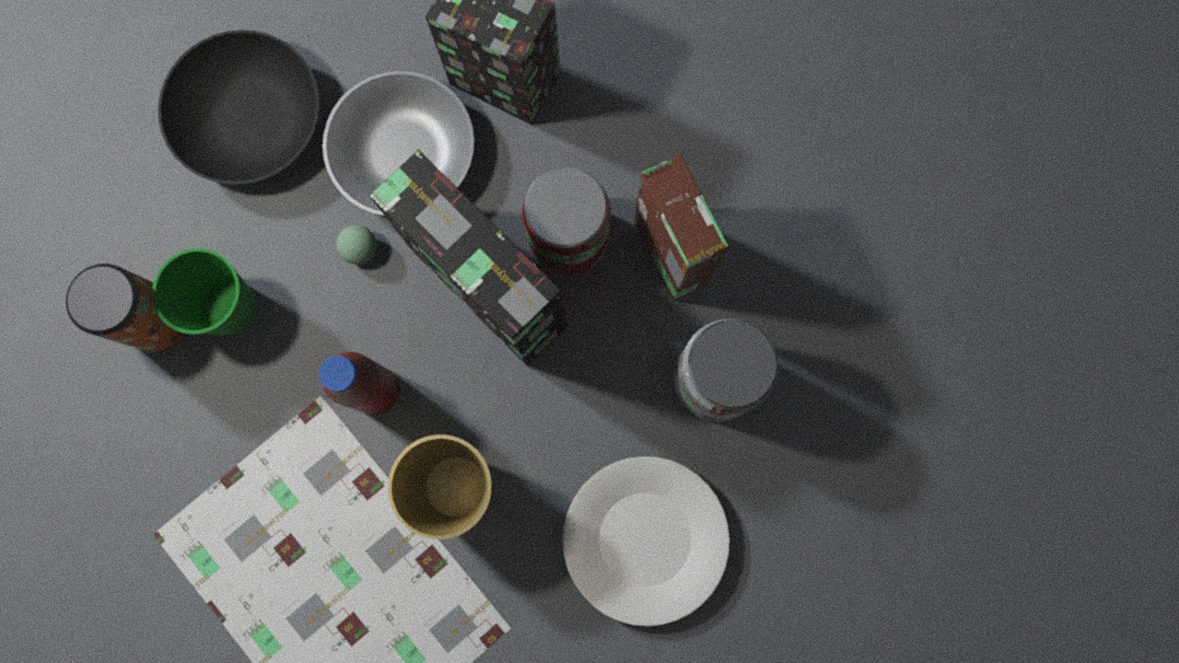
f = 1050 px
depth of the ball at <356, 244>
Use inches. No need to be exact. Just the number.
41

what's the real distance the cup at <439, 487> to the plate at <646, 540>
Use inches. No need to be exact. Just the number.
8

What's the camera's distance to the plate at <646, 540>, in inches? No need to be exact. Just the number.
40

